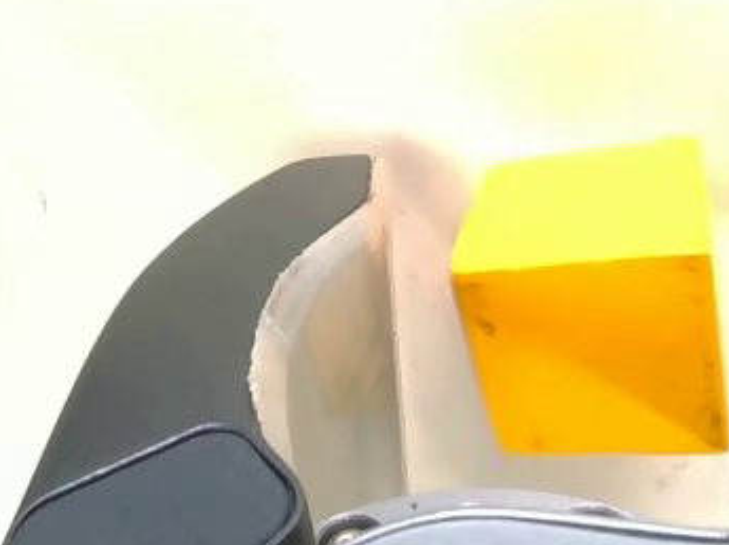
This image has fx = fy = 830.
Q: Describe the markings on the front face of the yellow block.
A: Small dark smudges and scuffs
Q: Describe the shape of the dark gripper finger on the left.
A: It is curved like a claw or hook, with a blunt tip.
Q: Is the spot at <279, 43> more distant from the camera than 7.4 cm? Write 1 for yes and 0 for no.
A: 1
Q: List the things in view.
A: A yellow block, a dark curved gripper finger with a translucent pad, and part of the gripper's body are in view on a pale surface.
